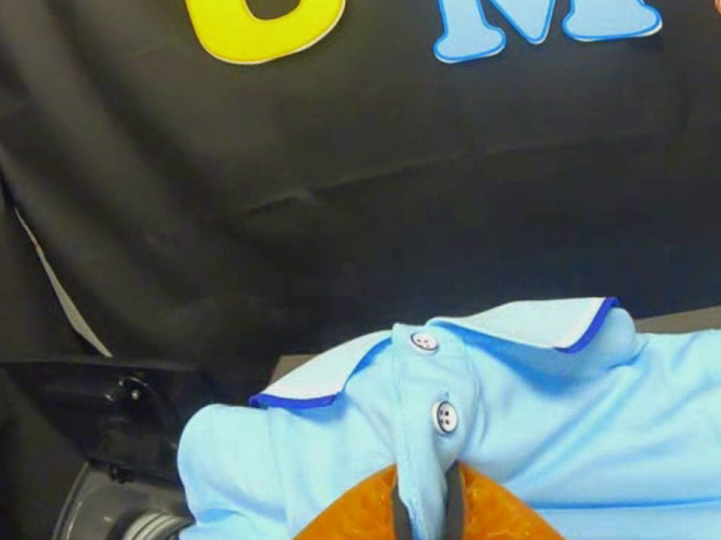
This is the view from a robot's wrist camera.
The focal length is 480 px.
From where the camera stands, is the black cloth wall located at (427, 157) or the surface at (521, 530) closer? the surface at (521, 530)
